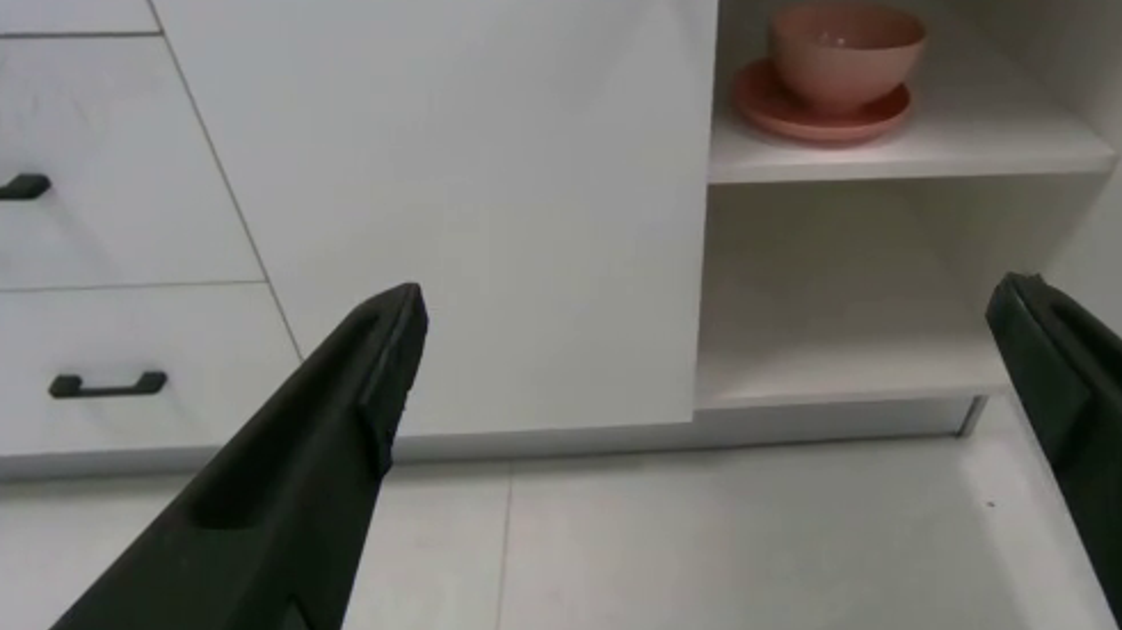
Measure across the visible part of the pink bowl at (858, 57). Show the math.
Actual span ≈ 12.3 cm
Opposite edges: (773, 57), (917, 57)
Span in the image = 917 − 773 = 144 px
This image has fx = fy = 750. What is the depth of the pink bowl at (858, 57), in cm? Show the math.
Depth = focal length × actual span ÷ span in the image = 750 × 12.3 ÷ 144 = 64.1 cm
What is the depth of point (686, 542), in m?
0.814
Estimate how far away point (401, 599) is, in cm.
76.2
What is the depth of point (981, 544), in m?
0.820
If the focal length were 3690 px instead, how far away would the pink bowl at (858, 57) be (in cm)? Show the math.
Depth = focal length × actual span ÷ span in the image = 3690 × 12.3 ÷ 144 = 315.2 cm
